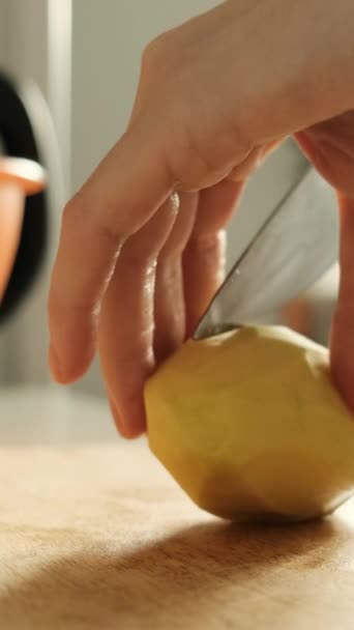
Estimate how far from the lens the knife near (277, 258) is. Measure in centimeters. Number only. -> 38.4
